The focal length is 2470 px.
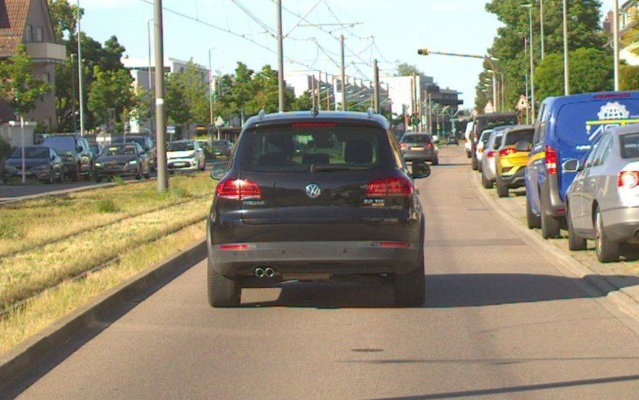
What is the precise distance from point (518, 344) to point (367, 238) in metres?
2.44

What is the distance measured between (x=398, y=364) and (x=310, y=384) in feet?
4.48

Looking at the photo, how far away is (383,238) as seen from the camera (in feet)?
65.0

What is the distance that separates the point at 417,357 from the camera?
1649cm

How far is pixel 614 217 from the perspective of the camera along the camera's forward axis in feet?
88.2

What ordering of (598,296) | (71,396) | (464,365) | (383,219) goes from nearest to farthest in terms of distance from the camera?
(71,396)
(464,365)
(383,219)
(598,296)

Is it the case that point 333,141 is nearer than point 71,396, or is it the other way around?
point 71,396

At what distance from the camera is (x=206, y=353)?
665 inches

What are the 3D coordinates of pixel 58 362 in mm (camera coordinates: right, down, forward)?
(-1692, 1041, 16050)

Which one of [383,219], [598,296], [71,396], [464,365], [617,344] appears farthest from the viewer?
[598,296]

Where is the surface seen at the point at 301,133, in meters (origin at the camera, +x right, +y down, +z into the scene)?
(-0.15, -0.54, 19.98)

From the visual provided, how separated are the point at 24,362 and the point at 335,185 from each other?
5413 millimetres

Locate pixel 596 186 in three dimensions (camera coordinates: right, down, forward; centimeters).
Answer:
(321, -15, 2860)

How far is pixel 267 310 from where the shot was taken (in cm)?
2049

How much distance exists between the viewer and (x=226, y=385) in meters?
14.7

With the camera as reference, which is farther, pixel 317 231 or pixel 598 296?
pixel 598 296

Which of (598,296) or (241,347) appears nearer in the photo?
(241,347)

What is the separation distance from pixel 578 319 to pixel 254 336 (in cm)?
289

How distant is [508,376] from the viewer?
1520cm

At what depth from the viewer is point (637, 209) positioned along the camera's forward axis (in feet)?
84.0

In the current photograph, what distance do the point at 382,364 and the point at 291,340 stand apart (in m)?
1.80

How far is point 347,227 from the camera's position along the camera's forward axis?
1979cm

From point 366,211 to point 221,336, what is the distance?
7.09 ft
